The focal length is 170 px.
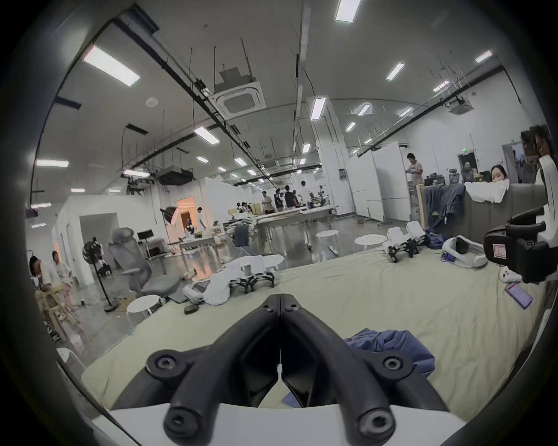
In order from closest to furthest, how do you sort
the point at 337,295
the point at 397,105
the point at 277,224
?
the point at 337,295 → the point at 277,224 → the point at 397,105

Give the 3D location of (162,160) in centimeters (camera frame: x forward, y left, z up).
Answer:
(587.1, 528.2, 282.7)

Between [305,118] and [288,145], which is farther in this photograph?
[288,145]

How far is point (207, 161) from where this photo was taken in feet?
22.803

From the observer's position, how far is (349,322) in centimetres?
47.3

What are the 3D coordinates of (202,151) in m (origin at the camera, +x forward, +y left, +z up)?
(6.618, 3.550, 3.306)

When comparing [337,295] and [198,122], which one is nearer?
[337,295]

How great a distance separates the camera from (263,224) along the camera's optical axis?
2424 millimetres

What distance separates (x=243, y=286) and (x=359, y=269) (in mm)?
690

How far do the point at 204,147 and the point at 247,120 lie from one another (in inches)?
89.06

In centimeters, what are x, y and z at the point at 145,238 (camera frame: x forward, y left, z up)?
(556.5, 577.9, -67.3)

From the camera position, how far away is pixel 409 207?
2768 mm

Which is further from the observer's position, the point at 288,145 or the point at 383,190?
the point at 288,145

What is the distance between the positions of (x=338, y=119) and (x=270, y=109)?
3.034m

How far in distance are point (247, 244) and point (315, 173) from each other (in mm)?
5846

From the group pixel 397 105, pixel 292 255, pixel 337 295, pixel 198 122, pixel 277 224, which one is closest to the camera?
pixel 337 295

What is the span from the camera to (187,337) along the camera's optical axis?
51.2cm

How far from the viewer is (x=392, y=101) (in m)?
5.288

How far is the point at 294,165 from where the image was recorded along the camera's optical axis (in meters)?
7.540

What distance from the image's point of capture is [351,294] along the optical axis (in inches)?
25.09

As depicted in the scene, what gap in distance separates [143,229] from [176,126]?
4524 millimetres

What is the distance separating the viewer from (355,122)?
6.282 metres

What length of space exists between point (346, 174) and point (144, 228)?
8765mm
